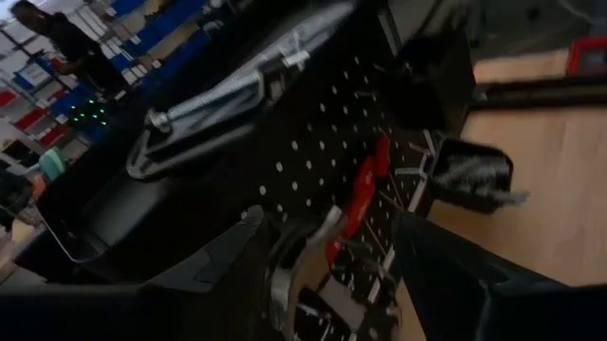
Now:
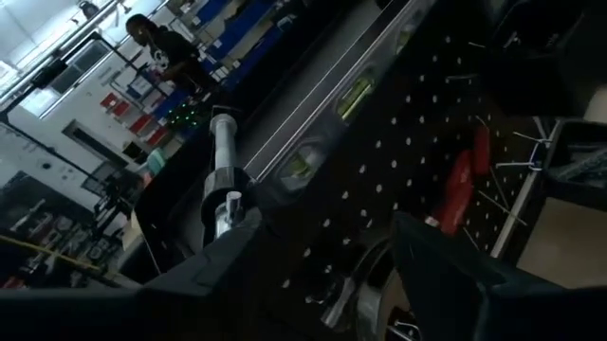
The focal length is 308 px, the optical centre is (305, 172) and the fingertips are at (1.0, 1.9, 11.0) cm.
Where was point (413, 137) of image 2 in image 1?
[327, 143]
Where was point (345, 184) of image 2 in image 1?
[262, 181]
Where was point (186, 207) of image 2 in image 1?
[97, 202]
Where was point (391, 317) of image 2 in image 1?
[300, 296]
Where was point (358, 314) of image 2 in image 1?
[270, 298]
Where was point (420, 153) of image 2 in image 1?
[331, 156]
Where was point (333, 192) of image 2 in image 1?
[252, 187]
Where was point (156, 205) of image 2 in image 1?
[65, 202]
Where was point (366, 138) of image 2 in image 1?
[283, 139]
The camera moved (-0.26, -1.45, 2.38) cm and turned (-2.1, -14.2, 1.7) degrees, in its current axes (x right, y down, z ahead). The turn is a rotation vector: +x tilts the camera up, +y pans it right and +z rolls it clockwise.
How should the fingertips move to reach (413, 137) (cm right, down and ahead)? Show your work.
In image 1: (327, 143)
Lens distortion: small
Without the rotation = (327, 143) rotated by (2.1, 14.2, -1.7) degrees = (406, 128)
Disparity in y = 128 - 137 = -9 px, too small to triangulate
Depth by eye ~ 33.2 cm
Right of the camera ~ 11.8 cm
Down from the camera ~ -3.8 cm
Offset = (right, down, depth) - fingertips = (11.8, -3.8, 33.2) - (1.0, 1.9, 11.0) = (10.8, -5.7, 22.2) cm
Would the fingertips close on that exact spot? no
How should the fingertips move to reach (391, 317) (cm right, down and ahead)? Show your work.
In image 1: (300, 296)
Lens distortion: small
Without the rotation = (300, 296) rotated by (2.1, 14.2, -1.7) degrees = (381, 285)
Disparity in y = 285 - 317 = -32 px
Pixels from centre = 285 - 172 = 113 px
Depth = (focal length * move down - pixels from centre * move ahead) / disparity = (308 * (-1.45) - 113 * 2.38) / (-32) = (-446.6 - 268.94) / (-32) = -715.54 / (-32) = 22.4 cm
Right of the camera ~ 6.3 cm
Down from the camera ~ 10.7 cm
Offset = (right, down, depth) - fingertips = (6.3, 10.7, 22.4) - (1.0, 1.9, 11.0) = (5.3, 8.8, 11.4) cm
Would the fingertips close on that exact spot? no
